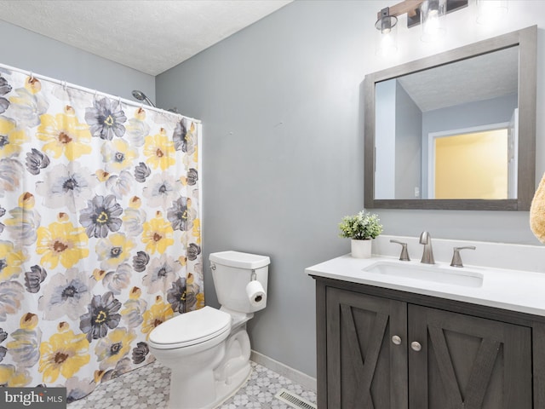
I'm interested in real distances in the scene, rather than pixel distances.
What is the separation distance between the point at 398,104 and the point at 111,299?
2.12m

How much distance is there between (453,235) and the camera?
4.19 ft

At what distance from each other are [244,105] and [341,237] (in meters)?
1.23

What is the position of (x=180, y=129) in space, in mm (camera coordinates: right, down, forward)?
(-746, -614, 2283)

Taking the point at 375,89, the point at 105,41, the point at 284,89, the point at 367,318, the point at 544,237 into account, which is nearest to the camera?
the point at 544,237

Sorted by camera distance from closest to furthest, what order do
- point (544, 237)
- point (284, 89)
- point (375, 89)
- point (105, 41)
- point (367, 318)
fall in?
1. point (544, 237)
2. point (367, 318)
3. point (375, 89)
4. point (284, 89)
5. point (105, 41)

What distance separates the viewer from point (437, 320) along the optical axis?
92 centimetres

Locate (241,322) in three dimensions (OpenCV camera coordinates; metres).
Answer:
(-0.20, 0.77, 1.83)

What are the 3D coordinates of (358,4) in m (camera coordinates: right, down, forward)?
(0.47, -1.09, 1.53)

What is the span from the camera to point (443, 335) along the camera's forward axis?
907mm

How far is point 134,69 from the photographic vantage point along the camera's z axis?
268cm

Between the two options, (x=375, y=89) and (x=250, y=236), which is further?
(x=250, y=236)

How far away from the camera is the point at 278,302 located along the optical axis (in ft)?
6.24

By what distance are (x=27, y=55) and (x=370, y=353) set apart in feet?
9.66

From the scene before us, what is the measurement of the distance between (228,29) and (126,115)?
3.20 feet

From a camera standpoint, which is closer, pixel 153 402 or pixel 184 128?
pixel 153 402

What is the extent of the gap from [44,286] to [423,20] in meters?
2.40

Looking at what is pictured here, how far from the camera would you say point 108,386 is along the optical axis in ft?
5.88

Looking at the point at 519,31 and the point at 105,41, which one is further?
the point at 105,41

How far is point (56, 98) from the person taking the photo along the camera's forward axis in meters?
1.63

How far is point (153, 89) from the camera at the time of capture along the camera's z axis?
9.39ft

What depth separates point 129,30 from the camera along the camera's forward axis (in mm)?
2090

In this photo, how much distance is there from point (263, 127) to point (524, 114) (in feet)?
4.53
